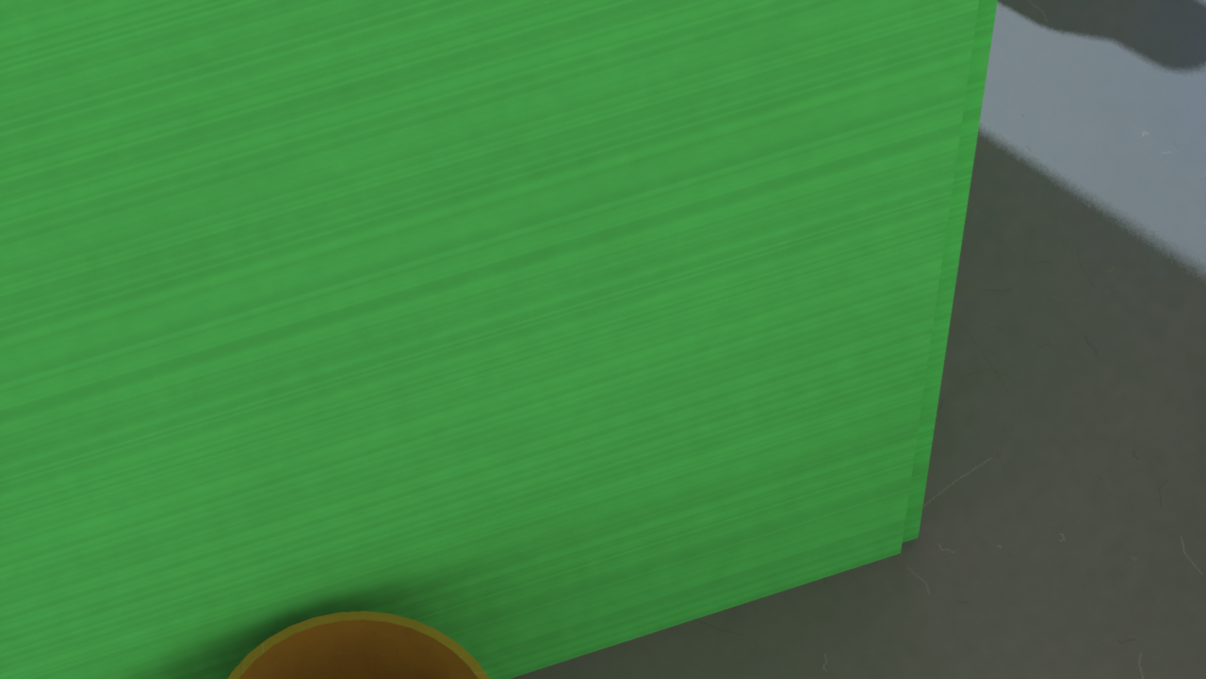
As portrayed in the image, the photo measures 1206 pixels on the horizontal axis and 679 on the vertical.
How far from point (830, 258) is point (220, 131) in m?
0.232

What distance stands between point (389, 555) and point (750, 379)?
0.122m

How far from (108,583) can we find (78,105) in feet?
0.754

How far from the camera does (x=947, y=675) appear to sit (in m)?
1.442

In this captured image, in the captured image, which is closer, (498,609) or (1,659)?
(1,659)

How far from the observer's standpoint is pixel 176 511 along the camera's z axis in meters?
1.283

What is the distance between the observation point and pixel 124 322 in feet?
3.923

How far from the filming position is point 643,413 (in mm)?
1334

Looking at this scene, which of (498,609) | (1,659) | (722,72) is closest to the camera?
(722,72)

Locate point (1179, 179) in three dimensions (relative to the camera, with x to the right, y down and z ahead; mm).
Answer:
(203, -56, 1555)

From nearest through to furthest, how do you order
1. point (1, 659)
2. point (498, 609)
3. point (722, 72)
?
point (722, 72)
point (1, 659)
point (498, 609)

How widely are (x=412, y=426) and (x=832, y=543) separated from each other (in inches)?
8.07

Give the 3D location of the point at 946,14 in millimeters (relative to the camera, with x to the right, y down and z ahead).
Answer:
(95, -90, 1221)

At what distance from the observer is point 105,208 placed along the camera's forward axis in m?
1.151

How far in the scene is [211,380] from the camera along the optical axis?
1234 millimetres

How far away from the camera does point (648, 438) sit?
1.348 m

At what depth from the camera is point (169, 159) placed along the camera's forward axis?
114.4 cm

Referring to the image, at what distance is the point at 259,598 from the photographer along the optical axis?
1.339 metres

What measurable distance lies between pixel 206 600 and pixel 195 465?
0.076m

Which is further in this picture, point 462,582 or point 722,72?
point 462,582

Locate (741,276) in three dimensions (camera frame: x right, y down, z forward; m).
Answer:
(0.040, -0.018, 1.292)

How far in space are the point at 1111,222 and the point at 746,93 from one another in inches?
14.02

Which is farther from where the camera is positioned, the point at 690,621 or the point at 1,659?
the point at 690,621
